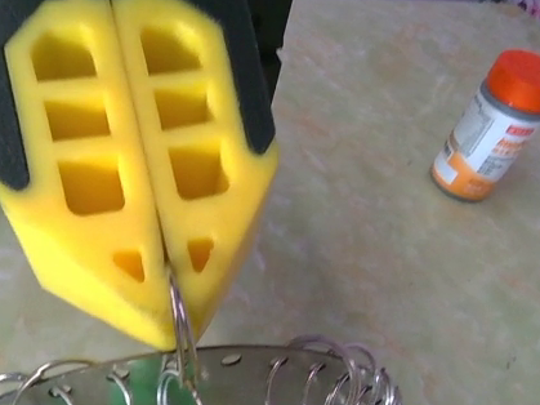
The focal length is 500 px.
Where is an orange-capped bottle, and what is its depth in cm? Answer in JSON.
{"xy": [523, 88], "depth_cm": 33.6}
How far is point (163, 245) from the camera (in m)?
0.087
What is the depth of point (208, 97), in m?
0.094
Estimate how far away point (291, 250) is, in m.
0.353
